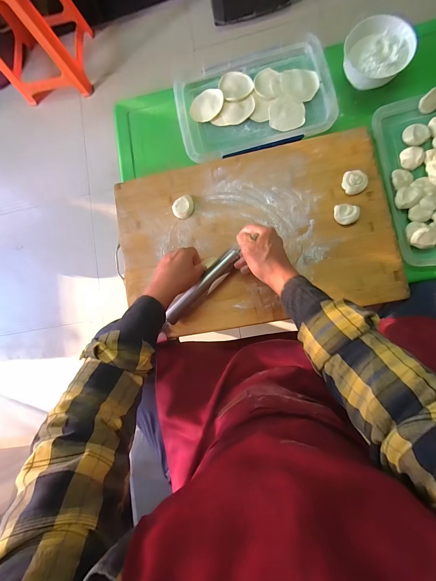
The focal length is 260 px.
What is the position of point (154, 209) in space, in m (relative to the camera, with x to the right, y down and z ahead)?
(-0.150, -0.190, 0.600)

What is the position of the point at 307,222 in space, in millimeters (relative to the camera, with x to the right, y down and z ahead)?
(194, -147, 554)

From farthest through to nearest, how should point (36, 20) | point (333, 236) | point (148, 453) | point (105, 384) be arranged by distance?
1. point (36, 20)
2. point (148, 453)
3. point (333, 236)
4. point (105, 384)

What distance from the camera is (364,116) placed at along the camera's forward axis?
587 mm

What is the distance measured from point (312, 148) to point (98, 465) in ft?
2.164

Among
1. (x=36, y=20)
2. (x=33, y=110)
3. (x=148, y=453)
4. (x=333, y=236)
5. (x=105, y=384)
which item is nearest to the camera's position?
(x=105, y=384)

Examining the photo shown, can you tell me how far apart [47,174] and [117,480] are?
138.7 cm

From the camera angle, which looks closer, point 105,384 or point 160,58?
point 105,384

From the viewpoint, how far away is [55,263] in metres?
1.255

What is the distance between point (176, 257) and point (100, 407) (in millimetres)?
267

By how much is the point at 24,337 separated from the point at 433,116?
1581mm

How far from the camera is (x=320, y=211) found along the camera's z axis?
1.813 feet

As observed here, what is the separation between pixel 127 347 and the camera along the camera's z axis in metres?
0.359

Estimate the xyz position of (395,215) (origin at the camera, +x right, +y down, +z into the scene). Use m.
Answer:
(0.383, -0.162, 0.551)

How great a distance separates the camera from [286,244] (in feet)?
1.820

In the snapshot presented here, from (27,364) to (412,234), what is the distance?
1.502m

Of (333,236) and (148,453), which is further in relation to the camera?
(148,453)

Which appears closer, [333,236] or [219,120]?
[333,236]

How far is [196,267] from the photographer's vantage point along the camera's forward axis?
19.70 inches

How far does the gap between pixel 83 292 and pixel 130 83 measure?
101.0cm

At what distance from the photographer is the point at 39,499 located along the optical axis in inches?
8.92

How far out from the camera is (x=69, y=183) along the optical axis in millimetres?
1230

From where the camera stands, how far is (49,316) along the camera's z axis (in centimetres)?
120.4
